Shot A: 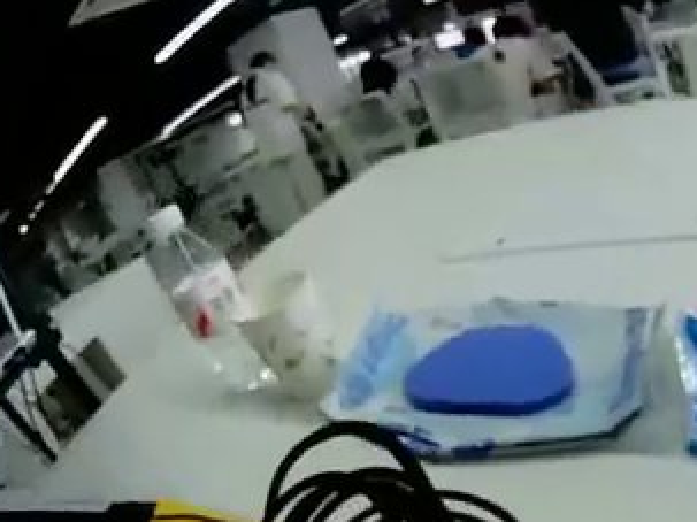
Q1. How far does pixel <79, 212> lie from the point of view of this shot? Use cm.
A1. roughly 517.2 cm

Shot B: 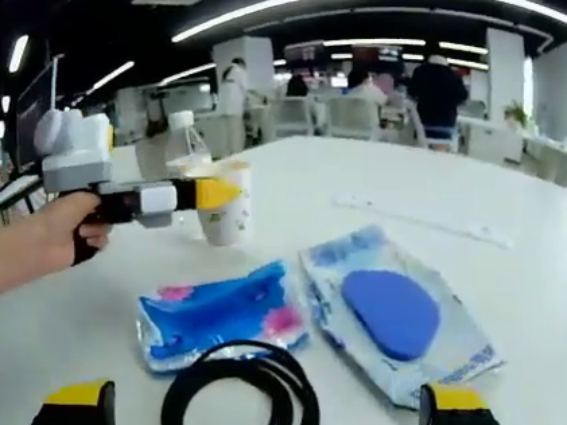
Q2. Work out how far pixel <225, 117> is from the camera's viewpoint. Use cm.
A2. roughly 338.1 cm

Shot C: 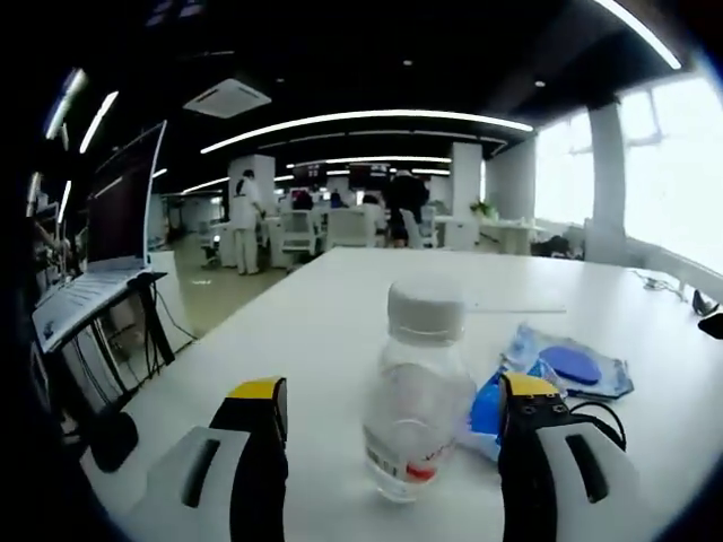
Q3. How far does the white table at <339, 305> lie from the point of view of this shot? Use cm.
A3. roughly 49.5 cm

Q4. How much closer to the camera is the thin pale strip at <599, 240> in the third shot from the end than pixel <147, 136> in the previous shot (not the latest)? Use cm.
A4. 469.8 cm

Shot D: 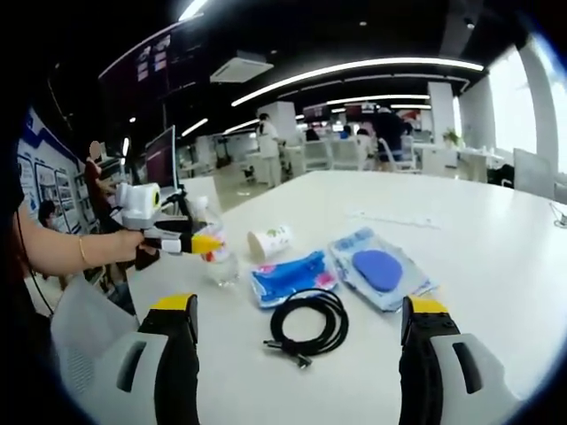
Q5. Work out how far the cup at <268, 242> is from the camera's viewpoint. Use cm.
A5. roughly 37.2 cm

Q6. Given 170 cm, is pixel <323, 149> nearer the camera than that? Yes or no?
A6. no

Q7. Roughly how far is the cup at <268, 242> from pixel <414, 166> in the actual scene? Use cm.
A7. roughly 284.2 cm

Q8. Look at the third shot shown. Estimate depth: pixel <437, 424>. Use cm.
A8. roughly 8.8 cm

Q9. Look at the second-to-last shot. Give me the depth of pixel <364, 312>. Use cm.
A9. roughly 46.5 cm

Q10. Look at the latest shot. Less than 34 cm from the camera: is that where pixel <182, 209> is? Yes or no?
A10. no

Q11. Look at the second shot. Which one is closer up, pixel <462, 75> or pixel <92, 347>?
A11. pixel <92, 347>

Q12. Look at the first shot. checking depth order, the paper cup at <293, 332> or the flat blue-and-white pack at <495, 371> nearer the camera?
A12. the flat blue-and-white pack

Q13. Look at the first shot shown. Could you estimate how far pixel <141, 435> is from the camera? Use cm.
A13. roughly 46.2 cm

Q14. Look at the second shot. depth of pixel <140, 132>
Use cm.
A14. roughly 498.2 cm

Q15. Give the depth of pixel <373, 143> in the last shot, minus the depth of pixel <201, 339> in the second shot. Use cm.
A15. 237.4 cm

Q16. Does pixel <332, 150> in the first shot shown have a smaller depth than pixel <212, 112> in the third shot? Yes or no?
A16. no

